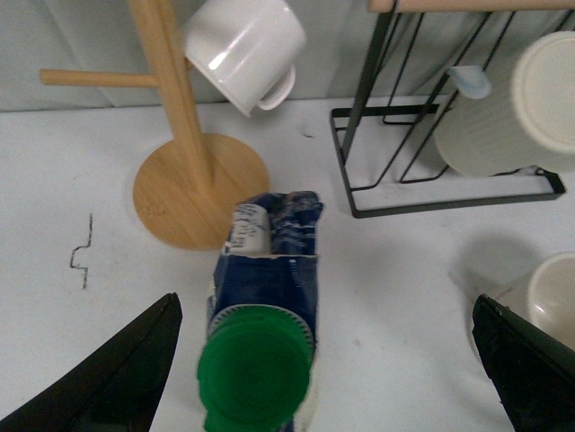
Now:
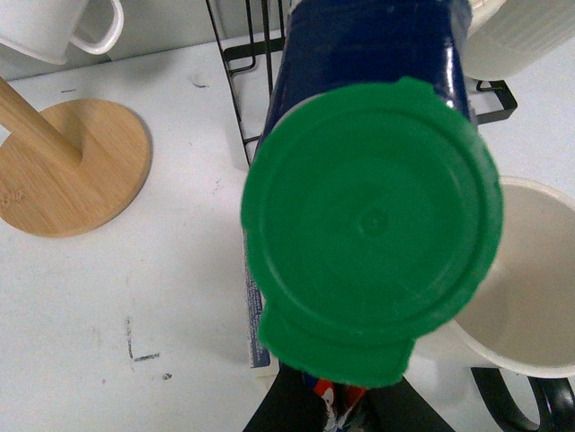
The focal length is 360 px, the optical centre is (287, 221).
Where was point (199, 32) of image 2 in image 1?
[310, 91]
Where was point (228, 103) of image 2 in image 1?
[332, 155]
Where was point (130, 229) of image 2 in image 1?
hidden
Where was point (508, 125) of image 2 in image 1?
[559, 205]
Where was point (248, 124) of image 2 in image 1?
[350, 175]
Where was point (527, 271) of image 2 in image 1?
out of view
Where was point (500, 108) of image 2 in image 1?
[551, 191]
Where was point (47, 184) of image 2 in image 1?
[184, 203]
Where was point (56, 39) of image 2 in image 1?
[255, 102]
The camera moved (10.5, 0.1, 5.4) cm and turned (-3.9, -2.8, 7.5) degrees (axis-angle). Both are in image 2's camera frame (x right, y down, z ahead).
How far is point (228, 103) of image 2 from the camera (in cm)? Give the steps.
In image 1: (332, 155)
Lens distortion: small
Corrected for the turn = (332, 155) rotated by (3.9, 2.8, -7.5) degrees = (340, 122)
Parallax in x = 340 − 228 = 112 px
Pixels from centre = 340 − 287 = 53 px
Depth = (focal length × move right − pixels from centre × move ahead) / parallax = (360 × 10.5 − 53 × 5.4) / 112 = (3780 − 286.2) / 112 = 3493.8 / 112 = 31.2 cm
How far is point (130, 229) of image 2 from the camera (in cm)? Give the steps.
In image 1: hidden, so can't triangulate
Depth ≈ 27.0 cm
